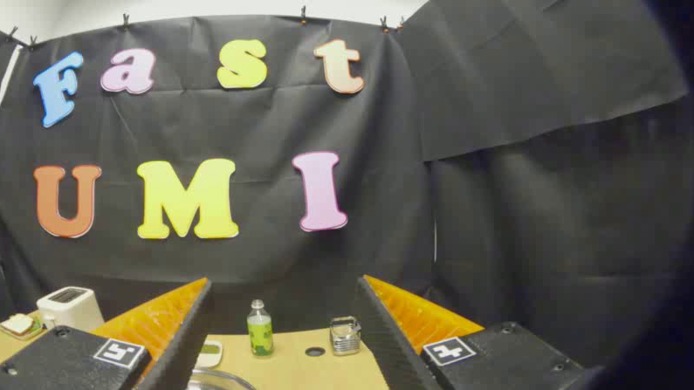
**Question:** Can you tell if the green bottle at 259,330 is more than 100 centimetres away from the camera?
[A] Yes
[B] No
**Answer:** B

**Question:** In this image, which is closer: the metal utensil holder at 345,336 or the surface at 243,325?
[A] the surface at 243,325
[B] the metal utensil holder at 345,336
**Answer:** B

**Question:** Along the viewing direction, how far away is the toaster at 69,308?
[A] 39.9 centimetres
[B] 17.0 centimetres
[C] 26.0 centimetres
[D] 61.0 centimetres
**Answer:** A

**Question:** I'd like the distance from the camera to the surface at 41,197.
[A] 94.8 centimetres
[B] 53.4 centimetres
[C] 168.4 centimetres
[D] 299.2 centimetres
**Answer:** B

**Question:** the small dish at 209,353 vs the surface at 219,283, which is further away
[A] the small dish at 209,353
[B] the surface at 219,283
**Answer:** B

